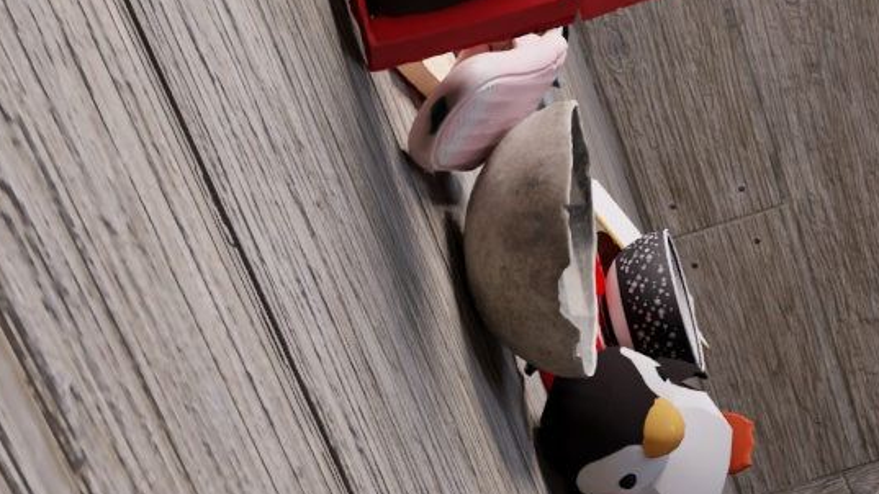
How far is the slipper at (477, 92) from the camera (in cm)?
98.4
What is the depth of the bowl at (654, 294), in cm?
121.9
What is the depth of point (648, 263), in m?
1.395
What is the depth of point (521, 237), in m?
0.931
